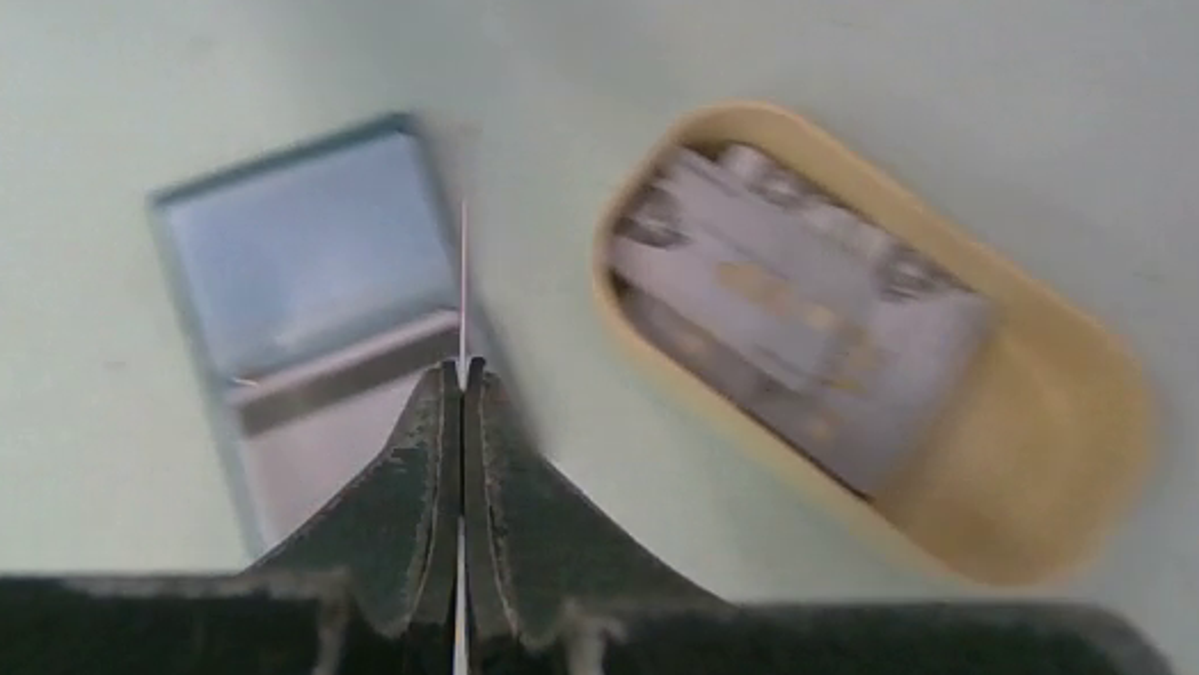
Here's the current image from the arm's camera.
* **the beige tray len:** 20.0 cm.
* **measured depth of the beige tray:** 34.9 cm.
